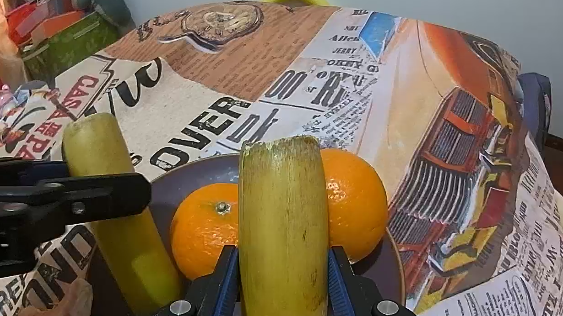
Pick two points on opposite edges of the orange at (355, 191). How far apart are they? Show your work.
Actual size ≈ 5.5 cm
Edges: (351, 153), (362, 258)
Size in pixels = √((362 - 351)² + (258 - 153)²) = 106 px
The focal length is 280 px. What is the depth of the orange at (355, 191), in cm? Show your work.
Distance from the camera = focal length · actual size / size in pixels = 280 · 5.5 / 106 = 14.5 cm
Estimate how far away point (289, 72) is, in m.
0.326
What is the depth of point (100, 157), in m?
0.114
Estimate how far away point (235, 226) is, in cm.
13.8
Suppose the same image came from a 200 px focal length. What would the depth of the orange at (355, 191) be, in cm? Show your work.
Distance from the camera = focal length · actual size / size in pixels = 200 · 5.5 / 106 = 10.4 cm
